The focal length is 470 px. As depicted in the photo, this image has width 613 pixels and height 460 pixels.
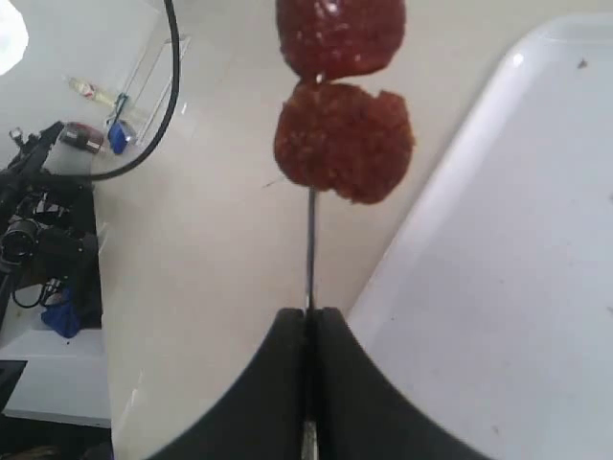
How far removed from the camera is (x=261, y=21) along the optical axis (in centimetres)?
72.8

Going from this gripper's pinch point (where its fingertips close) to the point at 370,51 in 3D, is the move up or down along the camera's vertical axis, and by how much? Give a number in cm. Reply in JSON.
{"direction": "up", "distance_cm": 6.7}

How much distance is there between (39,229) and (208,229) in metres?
0.75

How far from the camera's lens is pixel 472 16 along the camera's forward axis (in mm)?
319

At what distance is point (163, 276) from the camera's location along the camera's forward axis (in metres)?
0.64

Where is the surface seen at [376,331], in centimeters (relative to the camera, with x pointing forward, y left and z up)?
(27.2, -4.1, -6.9)

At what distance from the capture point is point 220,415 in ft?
0.24

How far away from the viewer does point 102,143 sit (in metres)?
2.03

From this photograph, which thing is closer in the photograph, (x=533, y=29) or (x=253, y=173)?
(x=533, y=29)

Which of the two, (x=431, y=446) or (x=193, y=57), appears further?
(x=193, y=57)

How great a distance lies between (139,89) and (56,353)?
3.075ft

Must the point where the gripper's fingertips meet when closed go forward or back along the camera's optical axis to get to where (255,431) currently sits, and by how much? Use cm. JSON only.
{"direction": "back", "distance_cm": 5.3}

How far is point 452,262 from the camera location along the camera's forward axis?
9.79 inches

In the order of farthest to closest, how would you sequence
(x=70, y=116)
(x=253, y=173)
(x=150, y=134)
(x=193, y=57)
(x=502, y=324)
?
(x=70, y=116)
(x=150, y=134)
(x=193, y=57)
(x=253, y=173)
(x=502, y=324)

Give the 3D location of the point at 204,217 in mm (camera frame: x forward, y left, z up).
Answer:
(598, 127, -8)

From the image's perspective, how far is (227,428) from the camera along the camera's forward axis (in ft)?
0.22

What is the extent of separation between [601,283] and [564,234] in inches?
1.05

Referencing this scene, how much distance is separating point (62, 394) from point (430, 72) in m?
1.35

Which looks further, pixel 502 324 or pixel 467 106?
pixel 467 106

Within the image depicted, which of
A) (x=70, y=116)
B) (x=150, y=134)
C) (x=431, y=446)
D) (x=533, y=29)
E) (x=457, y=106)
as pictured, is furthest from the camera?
(x=70, y=116)

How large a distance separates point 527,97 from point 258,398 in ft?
0.77

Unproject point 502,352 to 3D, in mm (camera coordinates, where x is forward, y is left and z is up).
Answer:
(208, -86, -62)

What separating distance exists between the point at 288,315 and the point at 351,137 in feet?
0.14

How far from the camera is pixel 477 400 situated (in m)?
0.21

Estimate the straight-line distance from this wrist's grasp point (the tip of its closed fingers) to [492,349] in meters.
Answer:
0.13

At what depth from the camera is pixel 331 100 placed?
0.10 m

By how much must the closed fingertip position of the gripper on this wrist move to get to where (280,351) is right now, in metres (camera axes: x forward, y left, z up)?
(-0.027, 0.006, 0.006)
